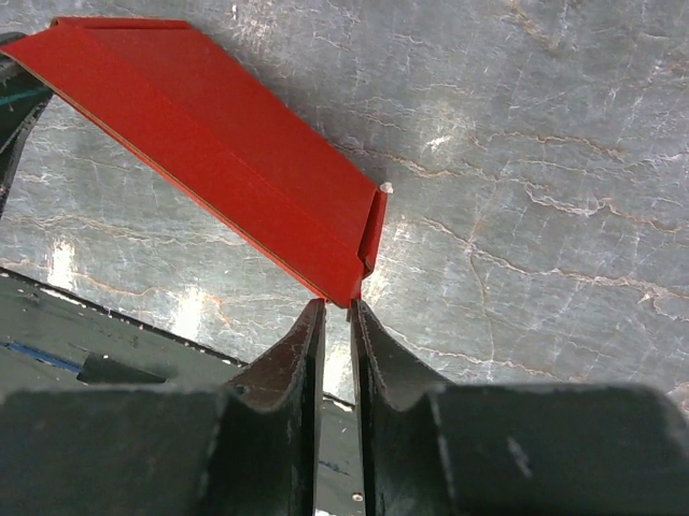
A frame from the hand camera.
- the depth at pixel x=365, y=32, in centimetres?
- 19.2 centimeters.
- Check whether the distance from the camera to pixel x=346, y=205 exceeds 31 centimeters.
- No.
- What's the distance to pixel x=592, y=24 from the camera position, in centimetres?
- 18.1 centimeters.
